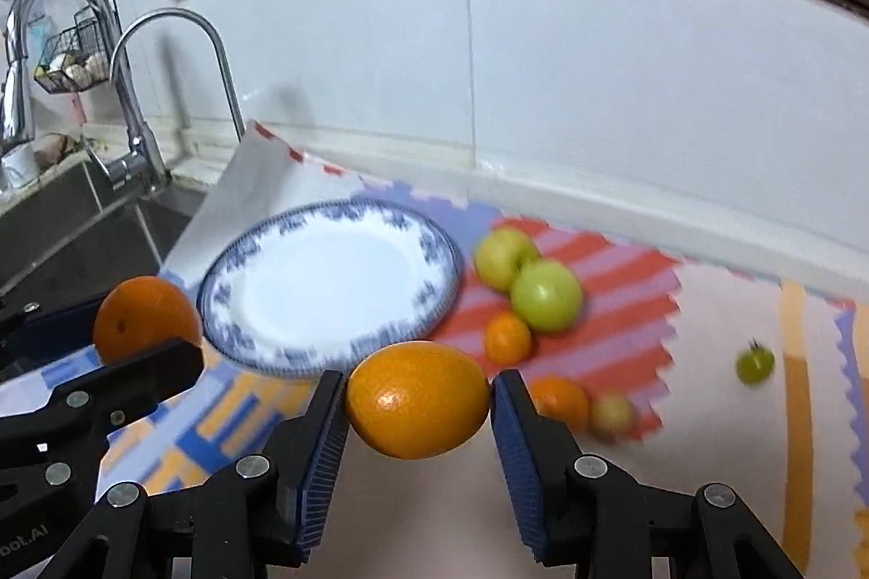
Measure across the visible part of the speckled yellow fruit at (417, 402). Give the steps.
Physical size ≈ 3.0 cm
Endpoints: (417, 341), (417, 459)
Size in the image = 459 - 341 = 118 px
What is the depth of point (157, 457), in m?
0.239
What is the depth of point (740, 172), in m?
0.292
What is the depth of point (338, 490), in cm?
22.6
